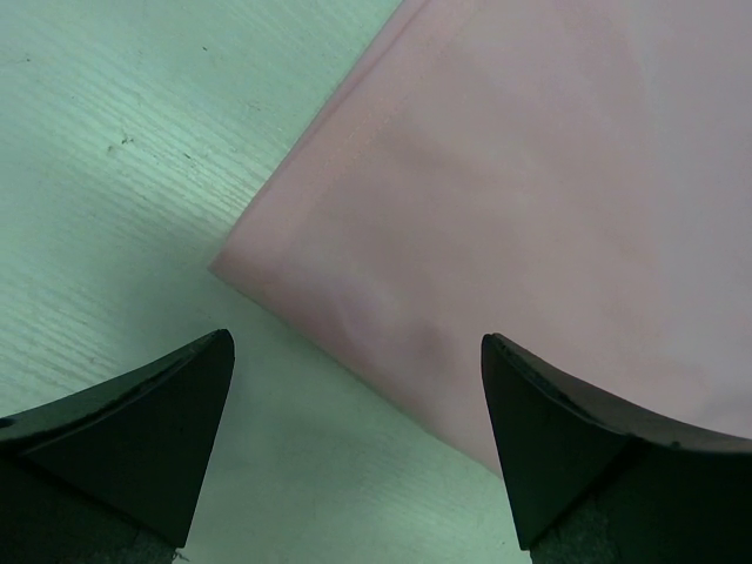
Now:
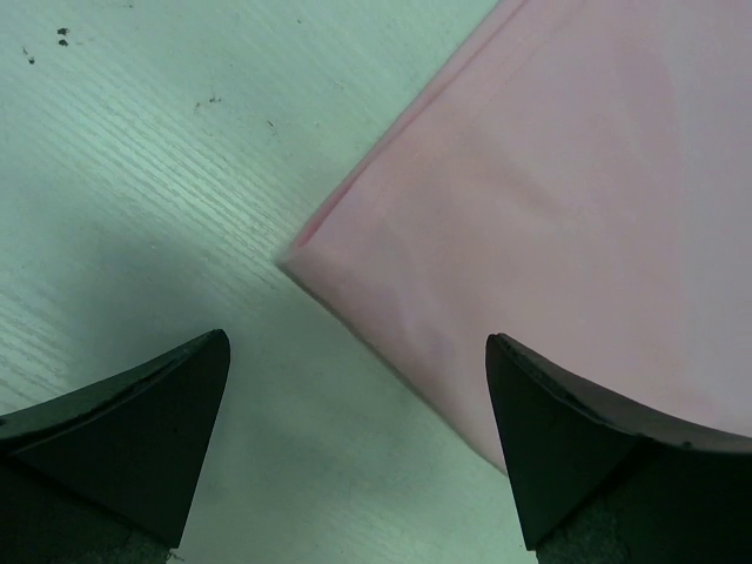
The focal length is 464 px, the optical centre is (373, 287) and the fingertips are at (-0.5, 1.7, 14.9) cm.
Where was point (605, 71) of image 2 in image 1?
[551, 35]
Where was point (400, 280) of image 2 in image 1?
[335, 273]
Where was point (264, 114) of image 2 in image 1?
[180, 148]
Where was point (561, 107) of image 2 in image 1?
[501, 79]
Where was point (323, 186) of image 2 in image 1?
[246, 196]
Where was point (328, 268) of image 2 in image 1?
[253, 270]
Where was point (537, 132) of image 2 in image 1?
[476, 109]
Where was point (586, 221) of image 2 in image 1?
[542, 194]
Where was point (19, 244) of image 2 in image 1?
out of view
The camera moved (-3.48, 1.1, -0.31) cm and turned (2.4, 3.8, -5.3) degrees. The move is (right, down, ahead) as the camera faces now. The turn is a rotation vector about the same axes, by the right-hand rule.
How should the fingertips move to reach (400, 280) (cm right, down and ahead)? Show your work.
Match in image 1: (335, 273)
Lens distortion: small
With the camera's turn undone = (335, 273) rotated by (-2.4, -3.8, 5.3) degrees = (304, 287)
Parallax in x = 304 − 400 = -96 px
Pixels from centre = 304 − 373 = -69 px
Depth = (focal length × move right − pixels from centre × move ahead) / parallax = (464 × (-3.48) − (-69) × (-0.31)) / (-96) = (-1614.72 − 21.39) / (-96) = -1636.11 / (-96) = 17.0 cm
Right of the camera = (x − centre x) × depth / focal length = (400 − 373) × 17.0 / 464 = 1.0 cm
Down from the camera = (y − centre y) × depth / focal length = (280 − 287) × 17.0 / 464 = -0.3 cm
From the fingertips = (right, down, depth) − fingertips = (1.0, -0.3, 17.0) − (-0.5, 1.7, 14.9) = (1.5, -2.0, 2.1) cm
Is that point where the fingertips would close? no
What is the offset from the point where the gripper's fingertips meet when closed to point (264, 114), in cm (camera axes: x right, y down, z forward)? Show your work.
Match in image 1: (180, 148)
Lens distortion: small
With the camera's turn undone = (180, 148) rotated by (-2.4, -3.8, 5.3) degrees = (159, 146)
Parallax in x = 159 − 264 = -105 px
Pixels from centre = 159 − 373 = -214 px
Depth = (focal length × move right − pixels from centre × move ahead) / parallax = (464 × (-3.48) − (-214) × (-0.31)) / (-105) = (-1614.72 − 66.34) / (-105) = -1681.06 / (-105) = 16.0 cm
Right of the camera = (x − centre x) × depth / focal length = (264 − 373) × 16.0 / 464 = -3.8 cm
Down from the camera = (y − centre y) × depth / focal length = (114 − 287) × 16.0 / 464 = -6.0 cm
From the fingertips = (right, down, depth) − fingertips = (-3.8, -6.0, 16.0) − (-0.5, 1.7, 14.9) = (-3.3, -7.7, 1.1) cm
Is that point where the fingertips would close? no
